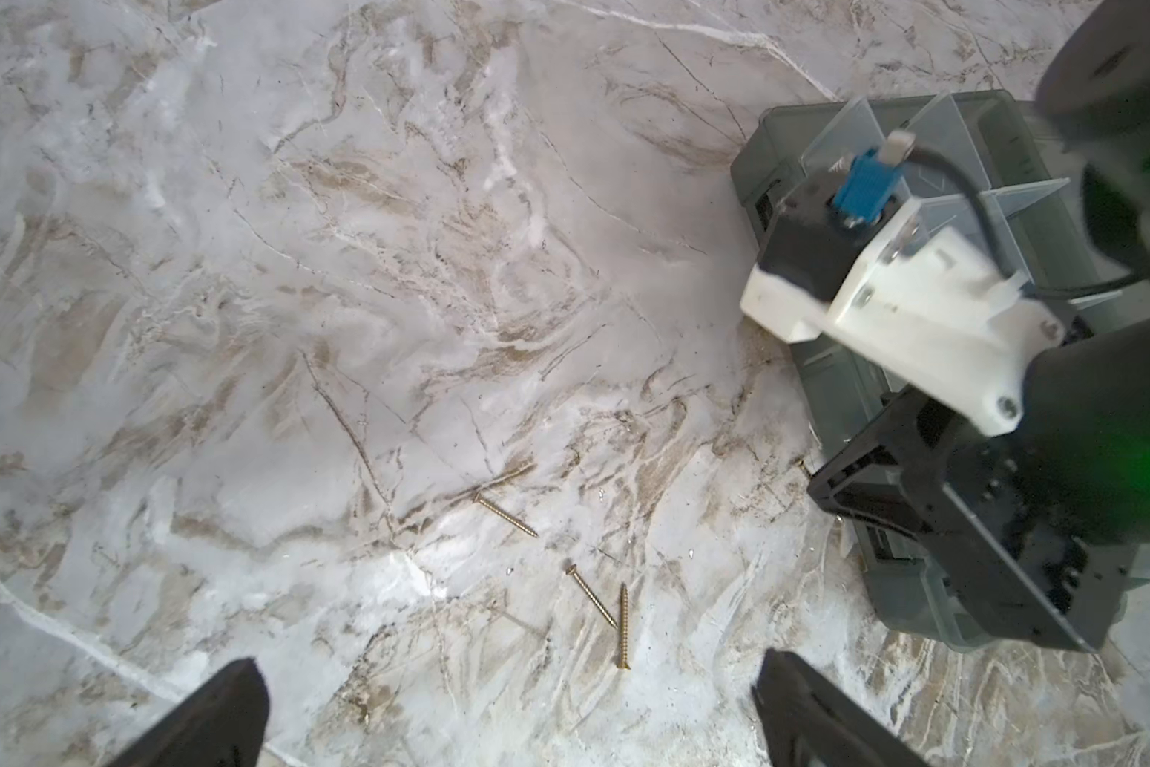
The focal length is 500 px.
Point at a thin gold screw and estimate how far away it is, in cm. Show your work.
Pixel: (571, 571)
Edge pixels: (569, 567), (613, 626)
Size in pixels = √((613 − 569)² + (626 − 567)²) = 74 px
Real size ≈ 3.7 cm
Distance = focal length × real size / size in pixels = 500 × 3.7 / 74 = 25.0 cm
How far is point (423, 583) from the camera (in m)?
0.256
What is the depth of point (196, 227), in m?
0.281
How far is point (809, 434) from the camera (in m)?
0.313
